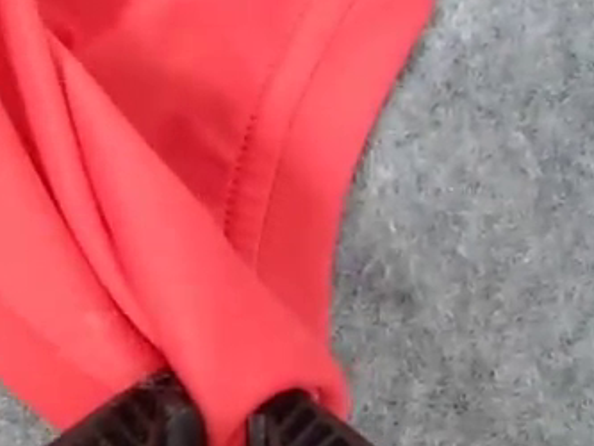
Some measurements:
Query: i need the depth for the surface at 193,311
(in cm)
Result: That's 13.0 centimetres.
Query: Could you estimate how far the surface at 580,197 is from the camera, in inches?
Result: Looks like 8.5 inches.
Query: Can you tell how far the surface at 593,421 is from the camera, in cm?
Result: I'd estimate 22.7 centimetres.
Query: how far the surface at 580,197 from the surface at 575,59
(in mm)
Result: Just about 36 millimetres.
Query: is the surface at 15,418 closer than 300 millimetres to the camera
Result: yes
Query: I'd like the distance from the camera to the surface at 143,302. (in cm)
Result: Roughly 13.3 centimetres.
